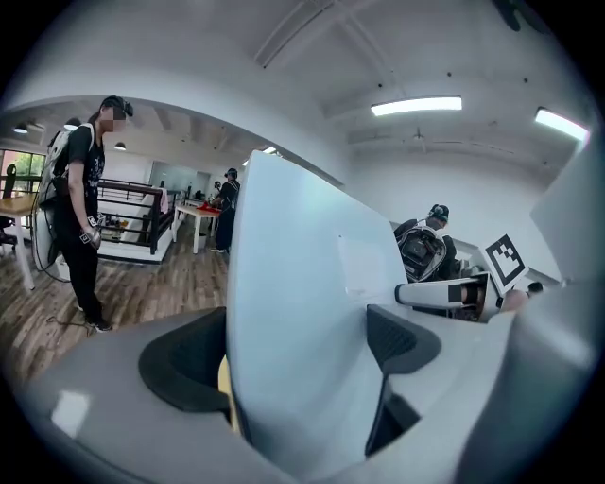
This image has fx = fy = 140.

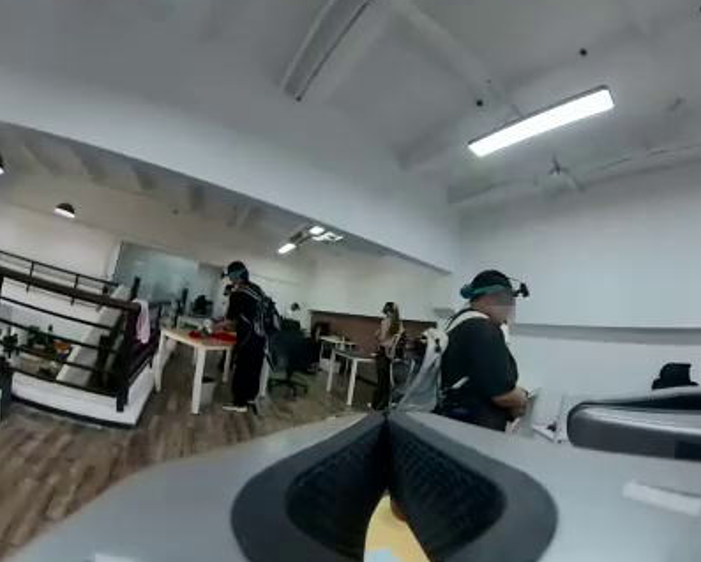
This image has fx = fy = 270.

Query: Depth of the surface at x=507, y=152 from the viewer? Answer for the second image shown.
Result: The surface at x=507, y=152 is at a depth of 8.3 feet.
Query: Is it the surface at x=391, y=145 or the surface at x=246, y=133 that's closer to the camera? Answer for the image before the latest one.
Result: Of the surface at x=391, y=145 and the surface at x=246, y=133, nearest the camera position is the surface at x=246, y=133.
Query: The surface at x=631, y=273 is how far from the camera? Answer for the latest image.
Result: The estimated depth of the surface at x=631, y=273 from the camera is 6.0 feet.
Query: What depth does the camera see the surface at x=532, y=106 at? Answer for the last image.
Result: The range from the camera to the surface at x=532, y=106 is 6.3 feet.
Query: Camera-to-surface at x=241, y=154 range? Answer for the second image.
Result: The image puts the surface at x=241, y=154 at a depth of 7.6 feet.
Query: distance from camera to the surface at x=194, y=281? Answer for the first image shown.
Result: The scene depth at the surface at x=194, y=281 is 5.1 feet.
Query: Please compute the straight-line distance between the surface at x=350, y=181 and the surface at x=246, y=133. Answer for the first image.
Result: From the surface at x=350, y=181 to the surface at x=246, y=133 it is 8.7 feet.
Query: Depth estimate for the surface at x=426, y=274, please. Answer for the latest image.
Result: The distance from the camera to the surface at x=426, y=274 comes out to 14.3 feet.
